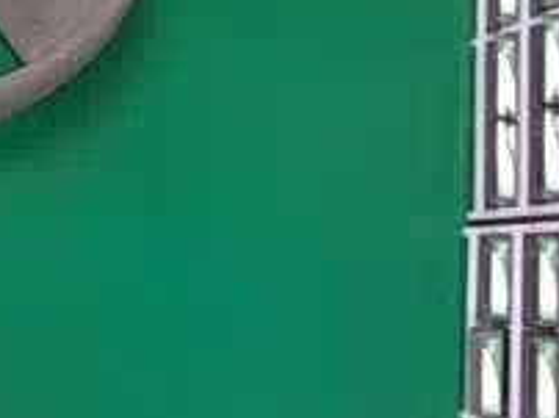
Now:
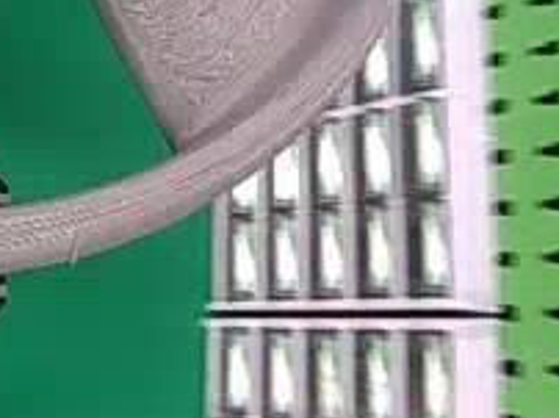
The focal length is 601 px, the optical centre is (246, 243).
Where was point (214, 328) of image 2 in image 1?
[472, 236]
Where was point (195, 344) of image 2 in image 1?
[453, 253]
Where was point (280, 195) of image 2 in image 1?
[549, 90]
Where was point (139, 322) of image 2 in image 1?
[395, 227]
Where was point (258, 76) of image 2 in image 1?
out of view
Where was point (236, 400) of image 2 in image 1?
[498, 309]
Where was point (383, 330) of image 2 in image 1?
out of view
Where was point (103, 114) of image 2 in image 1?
[357, 26]
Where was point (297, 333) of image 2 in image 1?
out of view
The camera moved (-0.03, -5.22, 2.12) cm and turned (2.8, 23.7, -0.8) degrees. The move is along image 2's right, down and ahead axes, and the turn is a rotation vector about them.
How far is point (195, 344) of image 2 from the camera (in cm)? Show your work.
In image 1: (453, 253)
Lens distortion: small
With the camera's turn undone = (453, 253) rotated by (-2.8, -23.7, 0.8) degrees = (196, 283)
Parallax in y = 283 - 344 = -61 px
Pixels from centre = 283 - 243 = 40 px
Depth = (focal length * move down - pixels from centre * move ahead) / parallax = (601 * (-5.22) - 40 * 2.12) / (-61) = (-3137.22 - 84.8) / (-61) = -3222.02 / (-61) = 52.8 cm
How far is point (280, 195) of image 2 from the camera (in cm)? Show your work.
In image 1: (549, 90)
Lens distortion: small
With the camera's turn undone = (549, 90) rotated by (-2.8, -23.7, 0.8) degrees = (278, 138)
Parallax in y = 138 - 195 = -57 px
Pixels from centre = 138 - 243 = -105 px
Depth = (focal length * move down - pixels from centre * move ahead) / parallax = (601 * (-5.22) - (-105) * 2.12) / (-57) = (-3137.22 - (-222.6)) / (-57) = -2914.62 / (-57) = 51.1 cm
